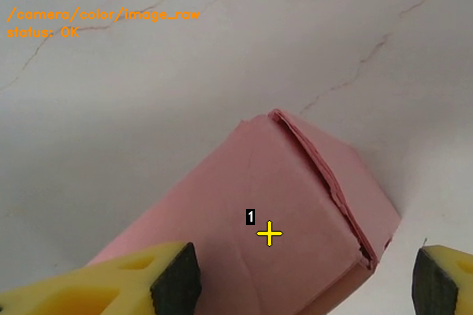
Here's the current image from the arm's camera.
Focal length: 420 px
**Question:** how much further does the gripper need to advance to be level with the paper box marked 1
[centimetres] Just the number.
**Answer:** 0.9

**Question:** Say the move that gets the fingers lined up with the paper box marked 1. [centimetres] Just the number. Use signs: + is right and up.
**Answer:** (-0.9, 0.1)

